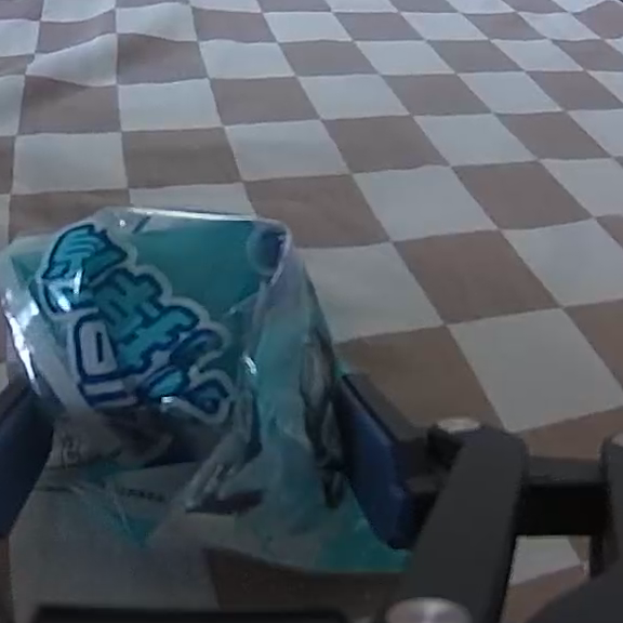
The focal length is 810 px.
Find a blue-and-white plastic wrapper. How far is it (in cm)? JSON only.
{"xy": [172, 342], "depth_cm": 12.0}
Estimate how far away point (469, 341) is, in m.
0.20
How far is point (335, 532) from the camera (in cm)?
11.9
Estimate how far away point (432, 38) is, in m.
0.39
